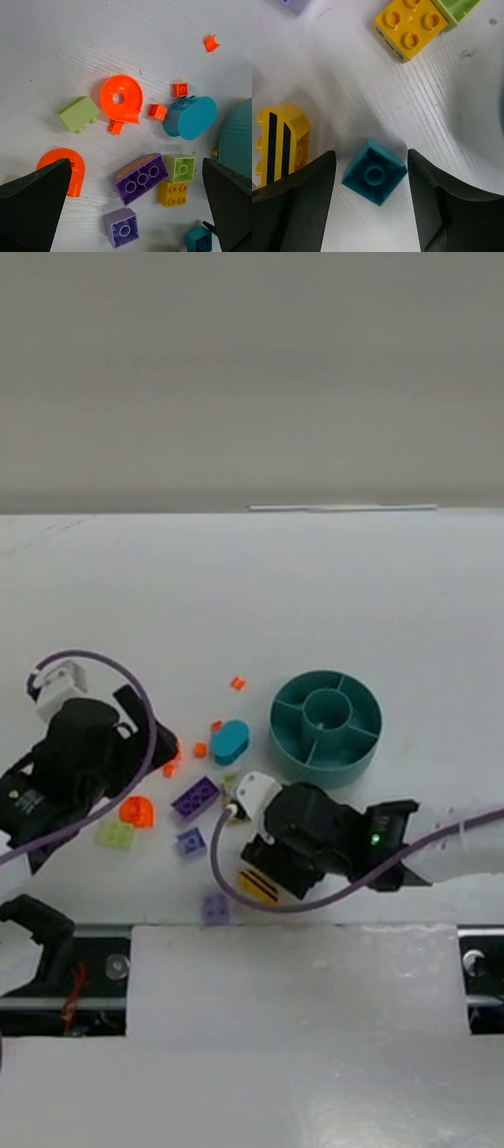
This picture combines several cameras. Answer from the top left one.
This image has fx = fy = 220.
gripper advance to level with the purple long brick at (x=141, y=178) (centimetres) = 4
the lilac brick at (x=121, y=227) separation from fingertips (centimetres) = 12
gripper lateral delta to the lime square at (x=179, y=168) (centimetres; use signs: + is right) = 5
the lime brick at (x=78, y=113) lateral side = left
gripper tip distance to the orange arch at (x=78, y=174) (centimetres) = 10
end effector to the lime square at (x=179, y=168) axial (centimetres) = 6
